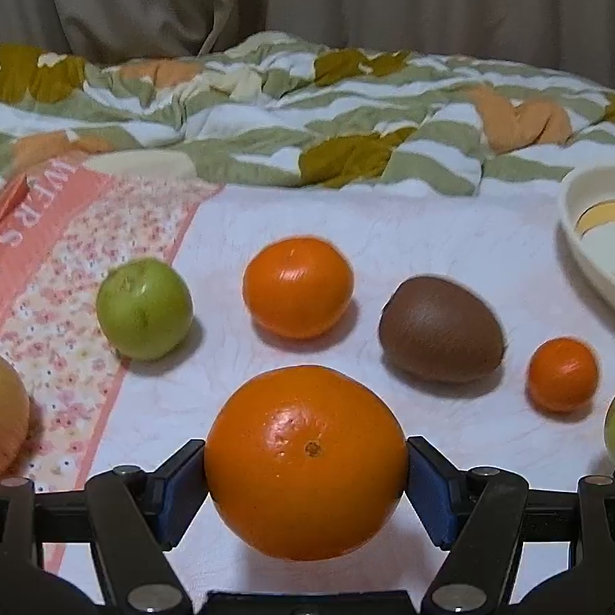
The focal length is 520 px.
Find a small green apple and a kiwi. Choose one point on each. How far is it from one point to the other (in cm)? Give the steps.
Small green apple: at (145, 307), depth ~ 24.9 cm
Kiwi: at (440, 328), depth ~ 23.4 cm
Gap in the image plane ~ 14.3 cm
Depth gap = 24.9 - 23.4 = 1.5 cm
Distance = sqrt(gap in the image plane**2 + depth gap**2) = sqrt(14.3**2 + 1.5**2) = 14.4 cm
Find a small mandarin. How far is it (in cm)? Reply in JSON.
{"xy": [563, 373], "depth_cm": 22.0}
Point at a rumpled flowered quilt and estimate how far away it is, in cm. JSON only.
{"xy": [307, 128], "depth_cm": 86.7}
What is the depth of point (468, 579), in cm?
6.7
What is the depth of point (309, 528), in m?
0.12
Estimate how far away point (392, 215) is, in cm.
35.5
